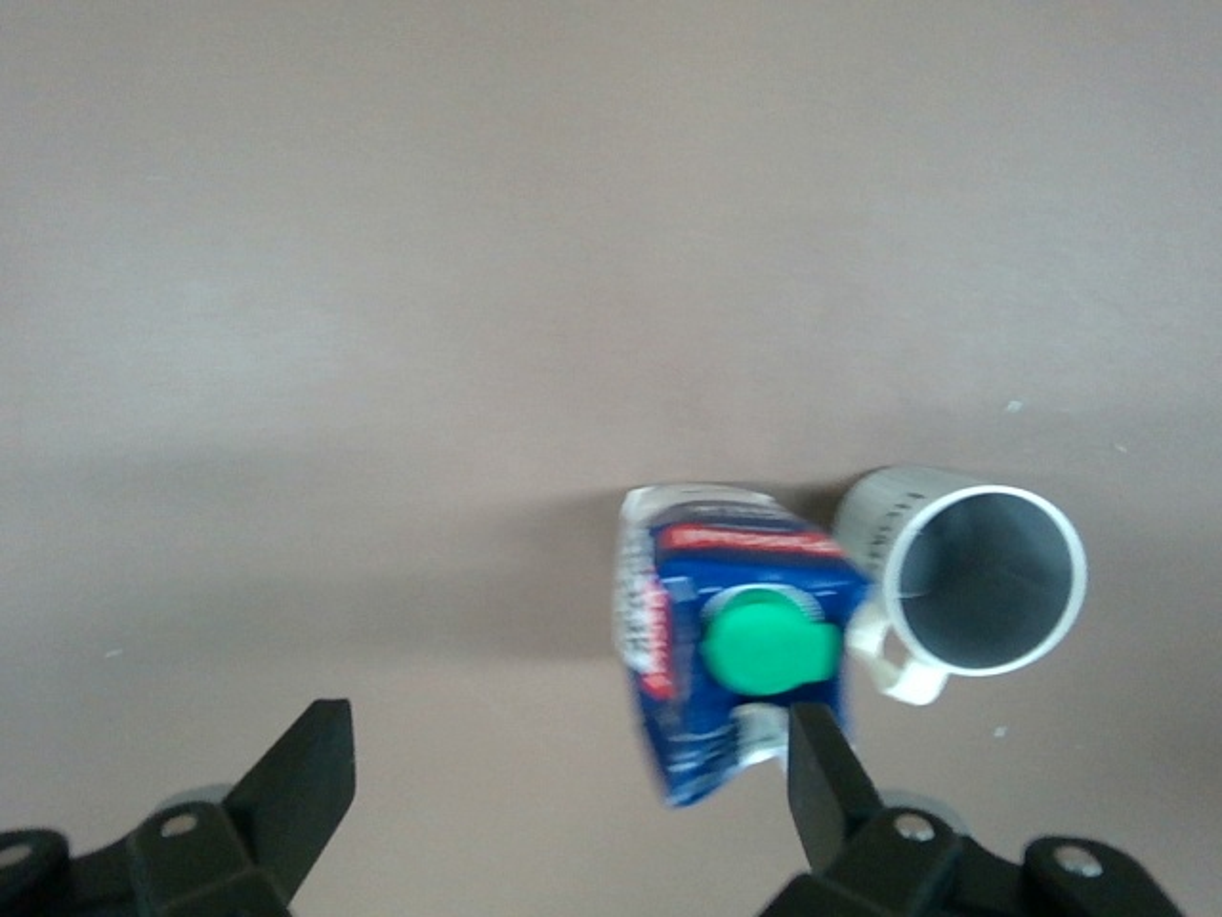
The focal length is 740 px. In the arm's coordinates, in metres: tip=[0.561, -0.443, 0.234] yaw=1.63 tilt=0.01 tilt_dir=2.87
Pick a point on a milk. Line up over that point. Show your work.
Milk: at (736, 660)
Going straight down, the gripper lands at: (598, 543)
Error right in the picture ~ 0.045 m
Error up in the picture ~ 0.000 m
Picture right, in the arm's axes = (cos(yaw), sin(yaw)) = (cos(1.63), sin(1.63)) = (-0.059, 0.998)
Picture up, in the arm's axes = (-sin(yaw), cos(yaw)) = (-0.998, -0.059)
Move = error right * picture right + error up * picture up = 0.045 * (-0.059, 0.998) + 0.000 * (-0.998, -0.059) = (-0.003, 0.045) m
Target = tip + move = (0.561, -0.443) + (-0.003, 0.045) = (0.558, -0.398) m
Length of the move = sqrt((-0.003)**2 + 0.045**2) = 0.045 m
Lined up before the move (within 0.02 m)? 0.045 >= 0.02, so no
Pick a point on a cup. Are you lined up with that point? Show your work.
Cup: at (976, 583)
Going straight down, the gripper lands at: (598, 543)
Error right in the picture ~ 0.195 m
Error up in the picture ~ -0.020 m
Picture right, in the arm's axes = (cos(yaw), sin(yaw)) = (cos(1.63), sin(1.63)) = (-0.059, 0.998)
Picture up, in the arm's axes = (-sin(yaw), cos(yaw)) = (-0.998, -0.059)
Move = error right * picture right + error up * picture up = 0.195 * (-0.059, 0.998) + (-0.020) * (-0.998, -0.059) = (0.008, 0.196) m
Target = tip + move = (0.561, -0.443) + (0.008, 0.196) = (0.569, -0.247) m
Length of the move = sqrt(0.008**2 + 0.196**2) = 0.196 m
Lined up (within 0.02 m)? 0.196 >= 0.02, so no
